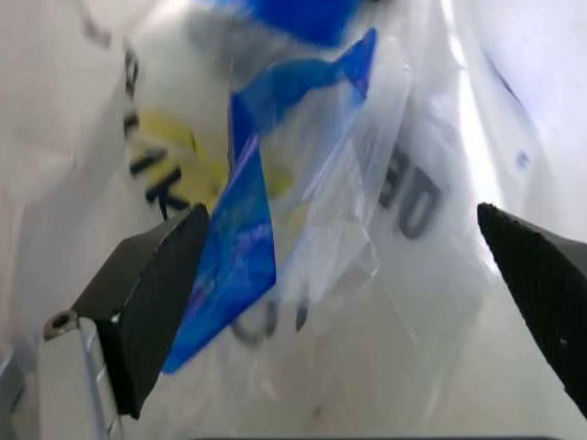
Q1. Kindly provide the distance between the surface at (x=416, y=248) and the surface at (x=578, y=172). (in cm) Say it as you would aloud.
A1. Eleven centimetres.

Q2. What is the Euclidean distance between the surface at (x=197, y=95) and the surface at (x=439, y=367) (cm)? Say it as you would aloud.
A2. Twenty-four centimetres.

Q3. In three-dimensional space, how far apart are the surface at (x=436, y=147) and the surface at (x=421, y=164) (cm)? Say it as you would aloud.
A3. One centimetre.

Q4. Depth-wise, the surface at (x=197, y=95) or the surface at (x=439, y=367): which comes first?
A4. The surface at (x=439, y=367).

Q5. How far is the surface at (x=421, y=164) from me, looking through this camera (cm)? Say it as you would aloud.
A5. Twenty centimetres.

